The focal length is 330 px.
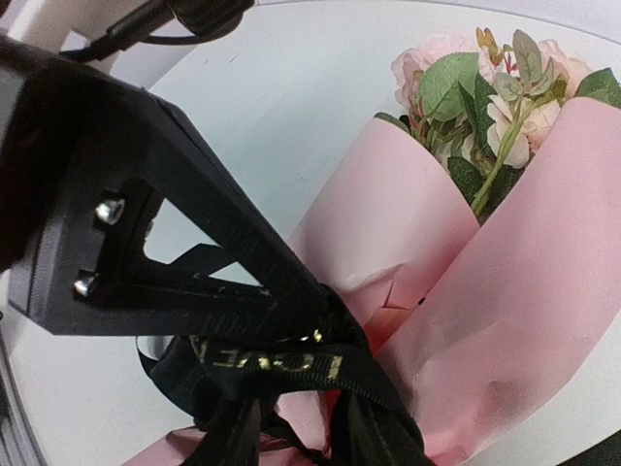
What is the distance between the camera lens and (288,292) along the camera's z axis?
87 mm

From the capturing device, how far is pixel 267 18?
490mm

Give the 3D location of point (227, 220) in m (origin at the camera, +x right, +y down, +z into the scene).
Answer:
(-0.018, -0.003, 0.076)

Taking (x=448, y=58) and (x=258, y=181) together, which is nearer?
(x=448, y=58)

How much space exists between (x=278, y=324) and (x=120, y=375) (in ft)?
0.694

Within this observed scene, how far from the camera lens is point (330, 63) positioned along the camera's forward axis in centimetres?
34.2

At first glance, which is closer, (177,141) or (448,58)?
(177,141)

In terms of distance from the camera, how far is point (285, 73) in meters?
0.360

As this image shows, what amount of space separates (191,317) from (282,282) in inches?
1.02

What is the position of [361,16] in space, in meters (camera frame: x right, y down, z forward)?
(0.080, -0.298, 0.390)

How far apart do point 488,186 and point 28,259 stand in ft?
0.656

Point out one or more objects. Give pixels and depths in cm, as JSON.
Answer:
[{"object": "gold-lettered ribbon", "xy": [281, 361], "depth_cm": 8.3}]

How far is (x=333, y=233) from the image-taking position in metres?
0.116

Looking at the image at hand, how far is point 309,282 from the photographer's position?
88mm

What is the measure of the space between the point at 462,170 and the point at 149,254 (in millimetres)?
255

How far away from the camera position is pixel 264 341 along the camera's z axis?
0.090 meters

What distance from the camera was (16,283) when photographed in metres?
0.062
